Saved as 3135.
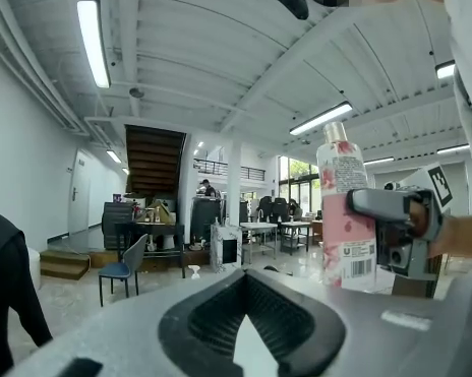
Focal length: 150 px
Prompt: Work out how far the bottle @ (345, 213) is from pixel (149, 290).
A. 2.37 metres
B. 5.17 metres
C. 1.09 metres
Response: A

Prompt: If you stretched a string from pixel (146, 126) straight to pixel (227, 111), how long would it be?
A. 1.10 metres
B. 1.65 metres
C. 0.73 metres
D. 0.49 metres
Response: B

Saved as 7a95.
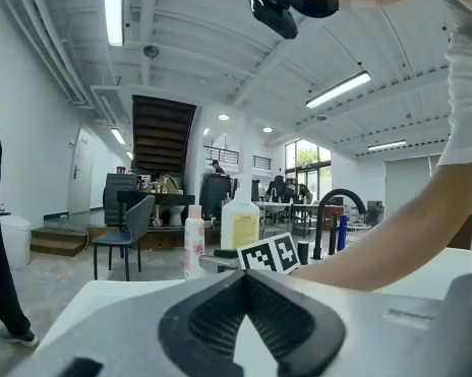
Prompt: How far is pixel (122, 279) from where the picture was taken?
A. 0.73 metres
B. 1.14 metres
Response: B

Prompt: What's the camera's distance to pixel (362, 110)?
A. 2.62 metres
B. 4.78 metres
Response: A

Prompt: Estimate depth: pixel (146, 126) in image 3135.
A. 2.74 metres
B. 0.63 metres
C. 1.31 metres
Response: A

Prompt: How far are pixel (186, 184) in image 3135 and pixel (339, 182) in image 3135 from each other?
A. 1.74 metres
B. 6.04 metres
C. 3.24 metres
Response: C

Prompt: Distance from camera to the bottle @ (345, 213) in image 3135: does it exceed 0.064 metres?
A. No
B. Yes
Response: B

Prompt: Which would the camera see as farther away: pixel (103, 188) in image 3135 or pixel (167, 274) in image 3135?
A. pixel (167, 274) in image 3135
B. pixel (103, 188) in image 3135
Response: B

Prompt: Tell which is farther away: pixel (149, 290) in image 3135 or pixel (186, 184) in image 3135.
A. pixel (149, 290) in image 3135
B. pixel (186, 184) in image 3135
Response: B

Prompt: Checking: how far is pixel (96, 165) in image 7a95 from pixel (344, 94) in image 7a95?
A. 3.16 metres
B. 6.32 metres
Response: B

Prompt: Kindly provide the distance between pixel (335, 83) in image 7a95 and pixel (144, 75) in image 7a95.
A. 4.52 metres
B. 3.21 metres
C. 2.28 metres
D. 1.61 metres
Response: B

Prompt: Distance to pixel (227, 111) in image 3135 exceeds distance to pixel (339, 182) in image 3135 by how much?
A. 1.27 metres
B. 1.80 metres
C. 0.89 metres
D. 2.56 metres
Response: D

